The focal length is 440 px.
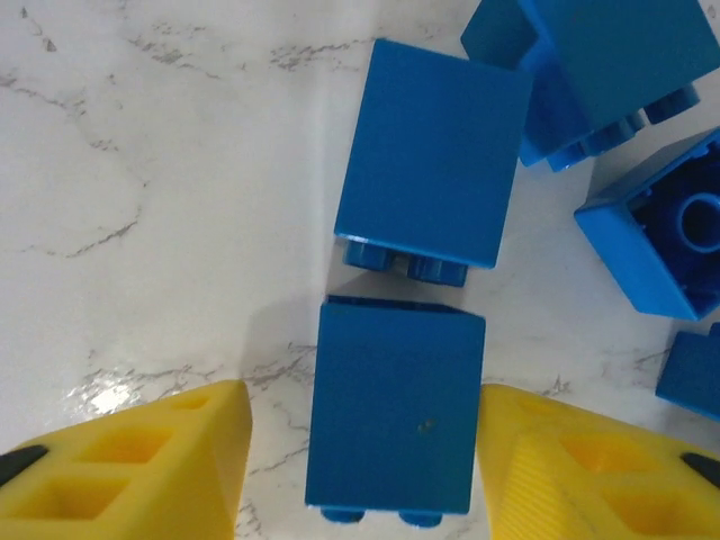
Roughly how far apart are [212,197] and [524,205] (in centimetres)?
8.1

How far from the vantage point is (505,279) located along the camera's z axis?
0.116 meters

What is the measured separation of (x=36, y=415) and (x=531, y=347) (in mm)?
127

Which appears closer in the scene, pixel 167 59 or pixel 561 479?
pixel 561 479

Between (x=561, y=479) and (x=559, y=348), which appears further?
(x=559, y=348)

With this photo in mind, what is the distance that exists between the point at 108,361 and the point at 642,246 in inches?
5.06

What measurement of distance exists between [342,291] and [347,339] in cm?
3.1

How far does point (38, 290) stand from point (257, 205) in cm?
5.8

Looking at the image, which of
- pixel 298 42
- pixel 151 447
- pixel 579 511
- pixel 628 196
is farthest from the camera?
pixel 298 42

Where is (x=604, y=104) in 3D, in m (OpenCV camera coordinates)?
(0.048, -0.032, 0.085)

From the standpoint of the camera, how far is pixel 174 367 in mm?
111

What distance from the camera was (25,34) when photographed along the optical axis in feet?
0.357

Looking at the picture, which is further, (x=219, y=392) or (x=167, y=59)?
(x=167, y=59)

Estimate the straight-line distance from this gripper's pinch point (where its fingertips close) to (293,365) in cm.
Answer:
2.5

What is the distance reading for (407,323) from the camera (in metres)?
0.083

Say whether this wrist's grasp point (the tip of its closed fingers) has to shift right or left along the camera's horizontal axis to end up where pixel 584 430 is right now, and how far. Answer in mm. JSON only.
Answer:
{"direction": "right", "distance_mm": 35}

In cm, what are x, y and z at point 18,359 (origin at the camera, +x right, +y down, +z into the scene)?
(-8.5, 2.3, 10.8)

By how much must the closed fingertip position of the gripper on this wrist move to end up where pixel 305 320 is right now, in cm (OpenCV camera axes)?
(-1.5, -1.6, 1.8)

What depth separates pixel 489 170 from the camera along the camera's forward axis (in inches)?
3.31

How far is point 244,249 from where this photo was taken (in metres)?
0.112

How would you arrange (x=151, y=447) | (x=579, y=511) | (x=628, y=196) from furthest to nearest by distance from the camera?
(x=628, y=196)
(x=151, y=447)
(x=579, y=511)

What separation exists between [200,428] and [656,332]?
0.117 metres

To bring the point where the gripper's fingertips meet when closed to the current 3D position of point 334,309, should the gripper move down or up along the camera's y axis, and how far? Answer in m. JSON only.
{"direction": "up", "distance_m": 0.022}

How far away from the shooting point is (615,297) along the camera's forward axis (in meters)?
0.118

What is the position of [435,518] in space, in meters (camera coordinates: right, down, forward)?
(0.015, 0.049, 0.085)

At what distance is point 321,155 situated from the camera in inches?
4.45

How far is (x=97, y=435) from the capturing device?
2.68 inches
